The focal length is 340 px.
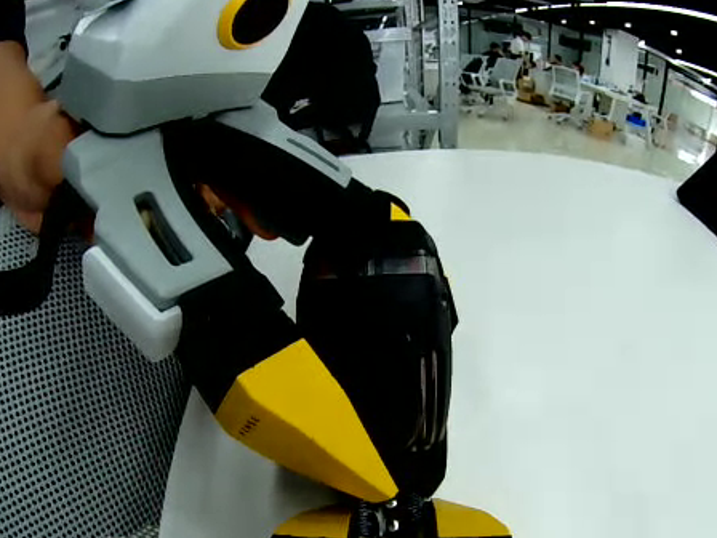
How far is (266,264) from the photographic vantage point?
0.875 feet

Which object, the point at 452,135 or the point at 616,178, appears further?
the point at 452,135

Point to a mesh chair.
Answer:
(21, 457)

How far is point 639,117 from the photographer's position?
2.866 meters

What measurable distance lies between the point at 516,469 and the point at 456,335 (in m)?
0.081

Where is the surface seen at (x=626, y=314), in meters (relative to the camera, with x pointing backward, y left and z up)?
(-0.173, -0.178, -0.022)

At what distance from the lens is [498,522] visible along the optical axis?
70mm

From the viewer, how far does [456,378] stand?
0.157m

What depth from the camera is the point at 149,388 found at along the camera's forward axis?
0.169 meters

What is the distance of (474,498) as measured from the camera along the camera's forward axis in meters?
0.108

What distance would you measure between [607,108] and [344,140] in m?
3.752

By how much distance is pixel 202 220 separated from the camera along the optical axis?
0.294ft

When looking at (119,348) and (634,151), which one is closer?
(119,348)

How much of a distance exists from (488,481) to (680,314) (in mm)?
203

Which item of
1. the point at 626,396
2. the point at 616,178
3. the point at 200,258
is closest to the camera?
the point at 200,258

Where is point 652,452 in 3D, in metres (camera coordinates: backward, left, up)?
(-0.101, -0.146, -0.083)

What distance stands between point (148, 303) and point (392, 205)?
0.365ft

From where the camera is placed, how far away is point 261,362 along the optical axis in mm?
73
